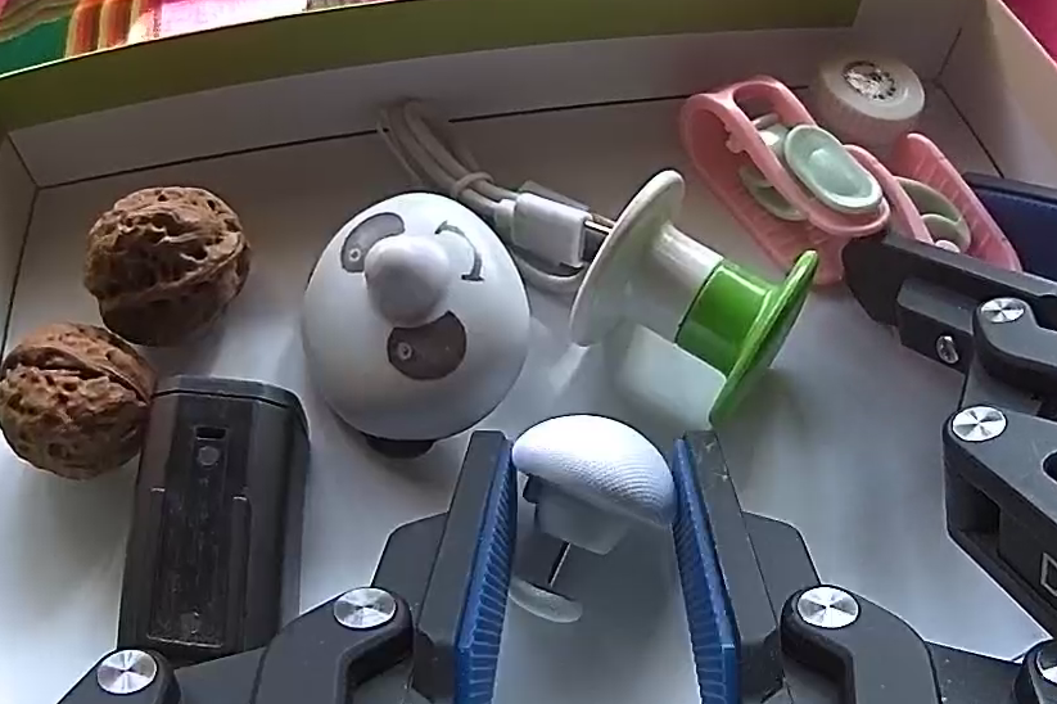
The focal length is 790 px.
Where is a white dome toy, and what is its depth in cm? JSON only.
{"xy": [415, 317], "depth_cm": 12.3}
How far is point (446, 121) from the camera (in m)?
0.170
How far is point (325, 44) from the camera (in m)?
0.151
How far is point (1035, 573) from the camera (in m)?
0.076
